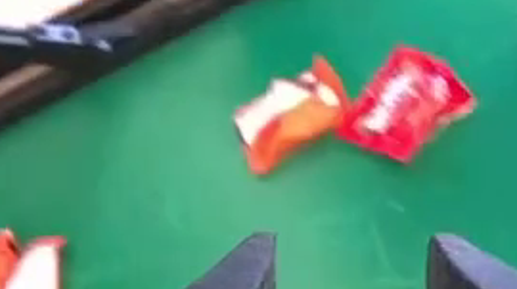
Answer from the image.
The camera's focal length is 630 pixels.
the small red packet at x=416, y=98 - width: 0.08 meters
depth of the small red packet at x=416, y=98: 0.41 meters
